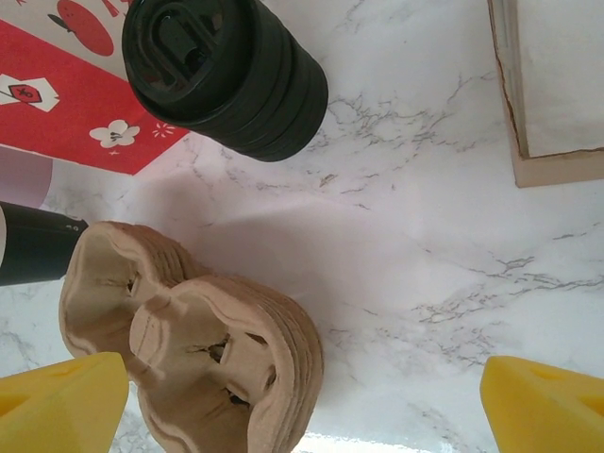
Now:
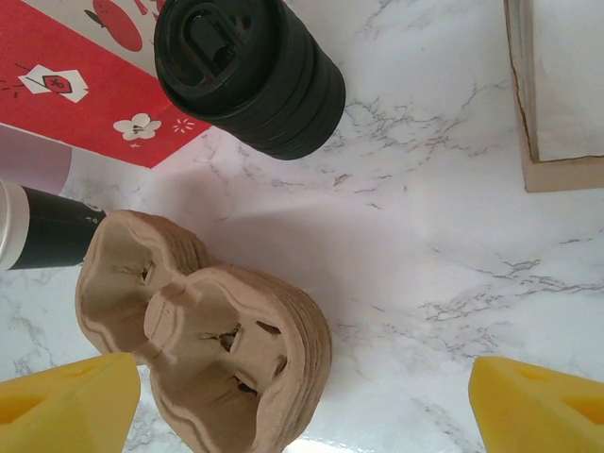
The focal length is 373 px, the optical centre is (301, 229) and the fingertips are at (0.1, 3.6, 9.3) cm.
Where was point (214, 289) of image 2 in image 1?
[199, 301]
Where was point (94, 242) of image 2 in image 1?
[75, 256]
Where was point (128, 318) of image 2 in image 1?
[115, 332]
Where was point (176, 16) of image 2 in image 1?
[144, 18]
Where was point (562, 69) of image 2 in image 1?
[549, 58]
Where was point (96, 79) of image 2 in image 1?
[67, 87]
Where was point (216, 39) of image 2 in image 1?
[186, 41]
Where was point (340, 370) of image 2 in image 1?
[334, 377]
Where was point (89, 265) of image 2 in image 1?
[71, 280]
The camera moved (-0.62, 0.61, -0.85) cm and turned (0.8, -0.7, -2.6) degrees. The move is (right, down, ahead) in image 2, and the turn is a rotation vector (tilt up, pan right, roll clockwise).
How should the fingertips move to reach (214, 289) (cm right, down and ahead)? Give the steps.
Match in image 1: (199, 301)
Lens distortion: small
Corrected for the turn = (199, 301) rotated by (-0.8, 0.7, 2.6) degrees = (200, 302)
Shift in x = 200 - 214 = -14 px
Pixels from centre = 200 - 301 = -101 px
Depth = (focal length * move right - pixels from centre * move ahead) / shift = (373 * (-0.62) - (-101) * (-0.85)) / (-14) = (-231.26 - 85.85) / (-14) = -317.11 / (-14) = 22.7 cm
Right of the camera = (x - centre x) * depth / focal length = (214 - 301) * 22.7 / 373 = -5.3 cm
Down from the camera = (y - centre y) * depth / focal length = (289 - 229) * 22.7 / 373 = 3.7 cm
From the fingertips = (right, down, depth) - fingertips = (-5.3, 3.7, 22.7) - (0.1, 3.6, 9.3) = (-5.4, 0.1, 13.4) cm
Between the fingers? no
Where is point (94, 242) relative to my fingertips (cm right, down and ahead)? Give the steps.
Match in image 1: (75, 256)
Lens distortion: small, but there's too little parallax to triangulate reliably
Depth ~ 29.5 cm
Right of the camera = (x - centre x) * depth / focal length = (94 - 301) * 29.5 / 373 = -16.4 cm
Down from the camera = (y - centre y) * depth / focal length = (242 - 229) * 29.5 / 373 = 1.0 cm
From the fingertips = (right, down, depth) - fingertips = (-16.4, 1.0, 29.5) - (0.1, 3.6, 9.3) = (-16.5, -2.6, 20.2) cm
Between the fingers? no
